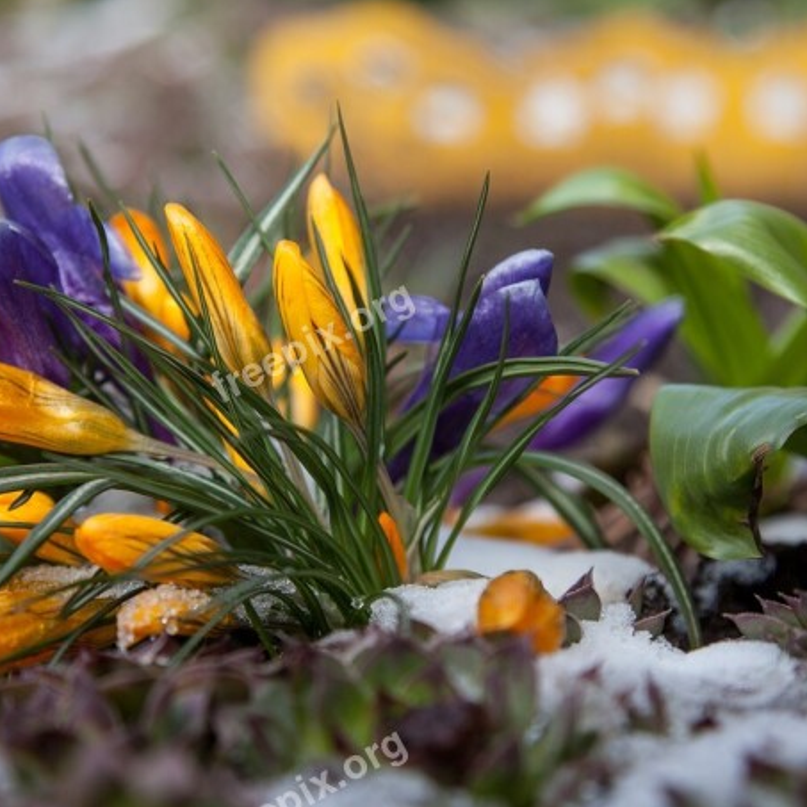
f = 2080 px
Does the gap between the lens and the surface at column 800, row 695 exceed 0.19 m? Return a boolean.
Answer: True
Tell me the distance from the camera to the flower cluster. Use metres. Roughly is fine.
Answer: Approximately 0.37 m.
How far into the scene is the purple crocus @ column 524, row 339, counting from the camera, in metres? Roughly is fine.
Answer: Approximately 0.38 m.
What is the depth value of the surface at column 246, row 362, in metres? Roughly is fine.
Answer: Approximately 0.36 m.
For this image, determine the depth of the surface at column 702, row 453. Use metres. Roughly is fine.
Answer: Approximately 0.36 m.
